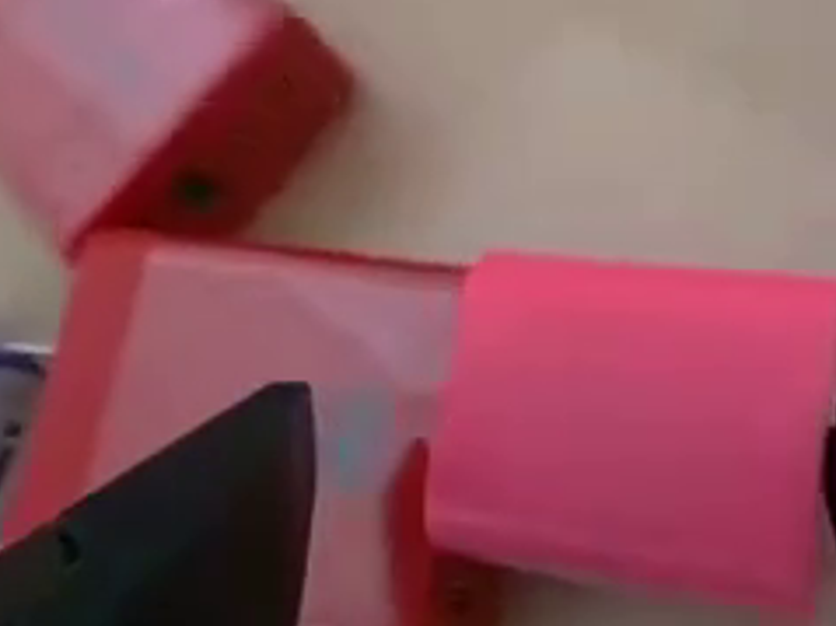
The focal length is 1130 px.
### in the frame, does the red block at pixel 355,375 sit left or right of the pink-red block at pixel 634,438?
A) right
B) left
B

### Would a 0.9 inches gap between the fingers be too small for the pink-red block at pixel 634,438?
A) No
B) Yes
B

